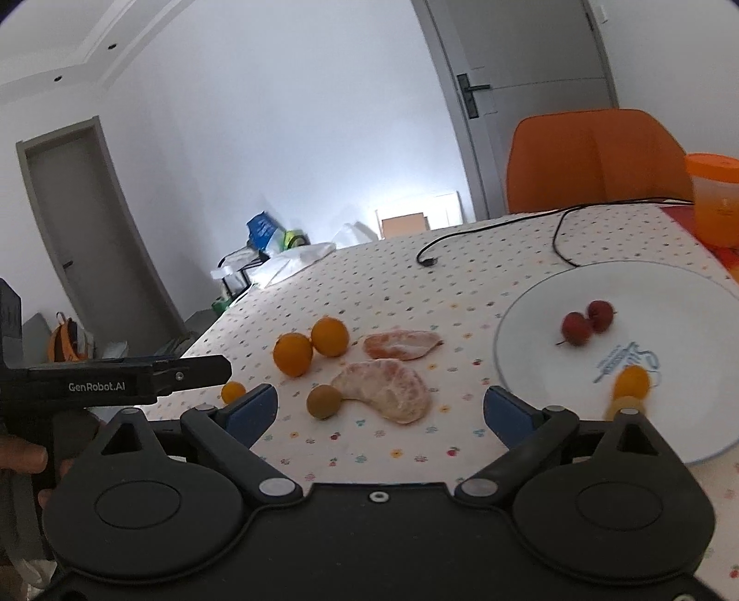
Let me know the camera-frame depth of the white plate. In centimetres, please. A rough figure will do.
20

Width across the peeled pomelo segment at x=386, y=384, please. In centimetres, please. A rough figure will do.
4

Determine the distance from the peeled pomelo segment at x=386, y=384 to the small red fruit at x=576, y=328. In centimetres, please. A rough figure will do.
15

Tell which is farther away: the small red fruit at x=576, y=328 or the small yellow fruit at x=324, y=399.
small yellow fruit

